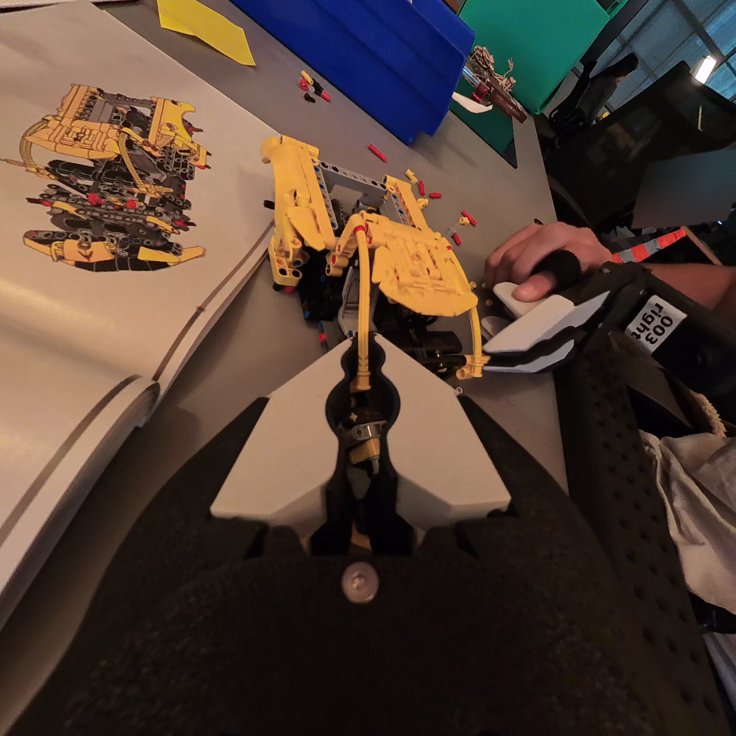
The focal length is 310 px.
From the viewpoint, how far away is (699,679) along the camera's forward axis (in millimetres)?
189

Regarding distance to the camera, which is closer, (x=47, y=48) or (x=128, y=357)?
(x=128, y=357)

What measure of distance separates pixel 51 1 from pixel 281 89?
165 mm

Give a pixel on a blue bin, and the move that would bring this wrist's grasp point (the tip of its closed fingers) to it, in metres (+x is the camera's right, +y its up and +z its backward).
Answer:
(378, 59), offset (0.012, 0.326, -0.188)

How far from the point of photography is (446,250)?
0.180m

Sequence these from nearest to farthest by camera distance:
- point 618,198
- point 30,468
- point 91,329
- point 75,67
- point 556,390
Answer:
1. point 30,468
2. point 91,329
3. point 75,67
4. point 556,390
5. point 618,198

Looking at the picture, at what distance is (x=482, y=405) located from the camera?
241mm

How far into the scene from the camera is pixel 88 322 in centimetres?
11.9

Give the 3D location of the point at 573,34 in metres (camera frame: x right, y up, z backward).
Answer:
(0.606, 0.983, -0.910)

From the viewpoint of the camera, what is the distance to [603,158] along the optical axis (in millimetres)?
1023

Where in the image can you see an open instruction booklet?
(119, 247)

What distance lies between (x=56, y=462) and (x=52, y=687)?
0.057 meters

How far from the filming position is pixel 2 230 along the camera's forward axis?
0.385 feet

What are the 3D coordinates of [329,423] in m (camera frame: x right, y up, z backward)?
(-0.011, -0.015, -0.086)

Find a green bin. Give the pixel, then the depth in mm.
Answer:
(538, 40), 932 mm

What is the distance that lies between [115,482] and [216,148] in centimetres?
22.7

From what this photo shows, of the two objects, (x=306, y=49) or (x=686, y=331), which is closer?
(x=686, y=331)

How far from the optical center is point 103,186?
0.522ft

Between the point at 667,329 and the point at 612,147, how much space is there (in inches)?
47.20

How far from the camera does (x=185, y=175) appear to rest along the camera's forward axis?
196mm
